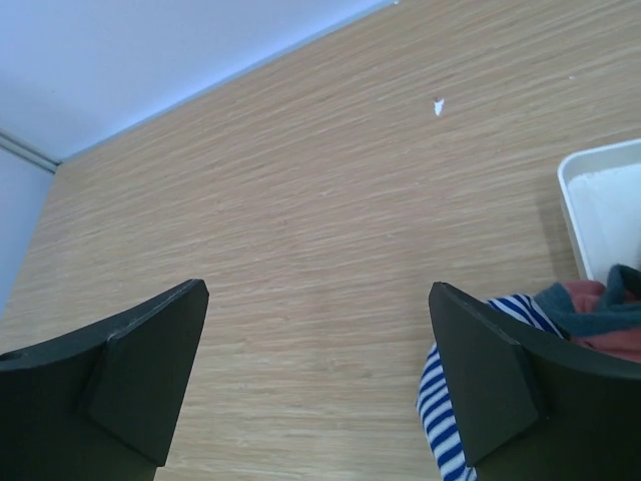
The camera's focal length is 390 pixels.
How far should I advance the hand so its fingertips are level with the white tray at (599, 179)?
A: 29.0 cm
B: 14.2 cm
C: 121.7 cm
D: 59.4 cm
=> B
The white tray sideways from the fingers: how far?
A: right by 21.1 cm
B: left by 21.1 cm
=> A
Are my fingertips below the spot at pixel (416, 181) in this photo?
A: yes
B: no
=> A
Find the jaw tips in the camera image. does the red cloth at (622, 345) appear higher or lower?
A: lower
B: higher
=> A
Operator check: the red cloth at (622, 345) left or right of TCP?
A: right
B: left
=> A
